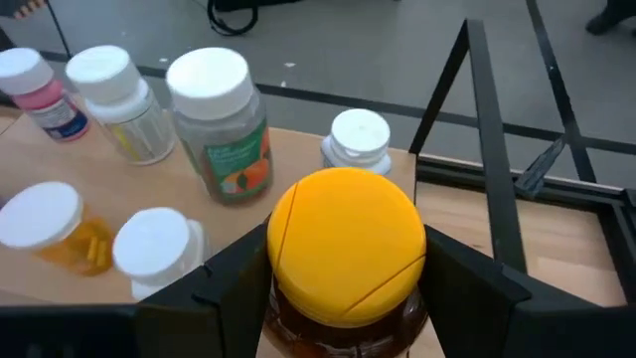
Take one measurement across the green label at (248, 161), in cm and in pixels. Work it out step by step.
True size ≈ 4.6 cm
Opposite edges: (213, 176), (270, 152)
Apparent size = √((270 − 213)² + (176 − 152)²) = 62 px
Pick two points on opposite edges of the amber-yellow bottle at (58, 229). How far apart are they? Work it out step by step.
True size ≈ 4.6 cm
Opposite edges: (47, 259), (74, 190)
Apparent size = √((74 − 47)² + (259 − 190)²) = 74 px
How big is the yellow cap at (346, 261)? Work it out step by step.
True size ≈ 4.7 cm
Opposite edges: (346, 168), (346, 326)
Apparent size = 326 − 168 = 158 px
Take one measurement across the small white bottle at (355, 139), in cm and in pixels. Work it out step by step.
True size ≈ 3.9 cm
Opposite edges: (328, 135), (387, 144)
Apparent size = √((387 − 328)² + (144 − 135)²) = 60 px
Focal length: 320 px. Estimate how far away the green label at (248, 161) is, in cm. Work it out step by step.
Distance from the camera = focal length × true size / apparent size = 320 × 4.6 / 62 = 23.7 cm
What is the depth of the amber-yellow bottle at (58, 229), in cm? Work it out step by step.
Distance from the camera = focal length × true size / apparent size = 320 × 4.6 / 74 = 19.9 cm
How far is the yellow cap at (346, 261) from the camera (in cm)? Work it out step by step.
Distance from the camera = focal length × true size / apparent size = 320 × 4.7 / 158 = 9.5 cm
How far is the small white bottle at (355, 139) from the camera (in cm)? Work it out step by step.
Distance from the camera = focal length × true size / apparent size = 320 × 3.9 / 60 = 20.8 cm
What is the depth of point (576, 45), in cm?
194.1
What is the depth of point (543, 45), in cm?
193.9
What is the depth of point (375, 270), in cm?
8.7
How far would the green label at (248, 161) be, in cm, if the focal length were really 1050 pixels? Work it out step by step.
Distance from the camera = focal length × true size / apparent size = 1050 × 4.6 / 62 = 77.9 cm
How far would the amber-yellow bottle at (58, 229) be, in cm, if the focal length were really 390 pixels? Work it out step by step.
Distance from the camera = focal length × true size / apparent size = 390 × 4.6 / 74 = 24.2 cm
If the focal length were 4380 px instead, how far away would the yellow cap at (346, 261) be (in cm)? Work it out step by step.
Distance from the camera = focal length × true size / apparent size = 4380 × 4.7 / 158 = 130.3 cm
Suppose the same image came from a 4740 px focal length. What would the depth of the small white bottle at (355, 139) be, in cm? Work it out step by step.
Distance from the camera = focal length × true size / apparent size = 4740 × 3.9 / 60 = 308.1 cm
